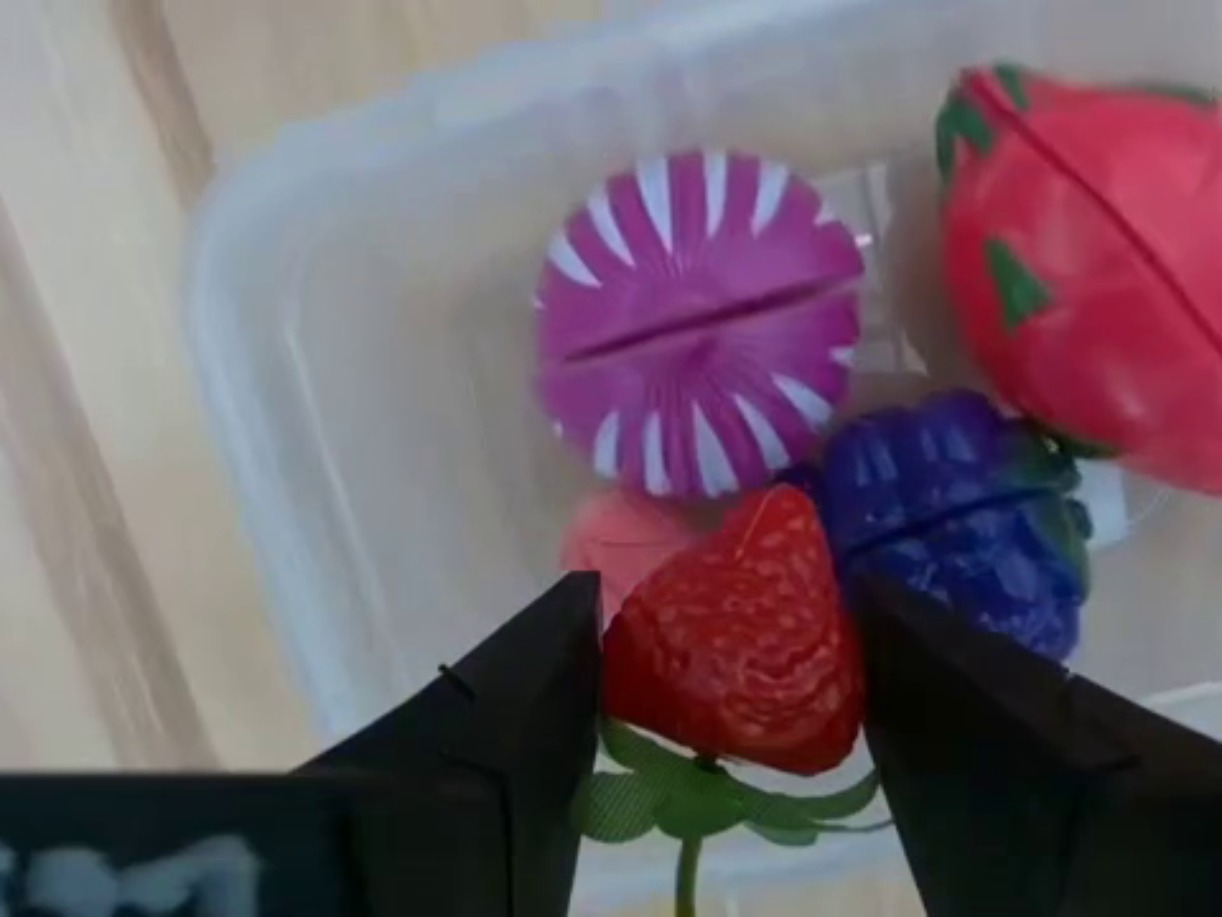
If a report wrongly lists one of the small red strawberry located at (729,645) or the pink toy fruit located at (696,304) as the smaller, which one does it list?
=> The pink toy fruit.
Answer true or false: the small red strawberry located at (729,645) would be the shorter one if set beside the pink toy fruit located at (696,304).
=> True.
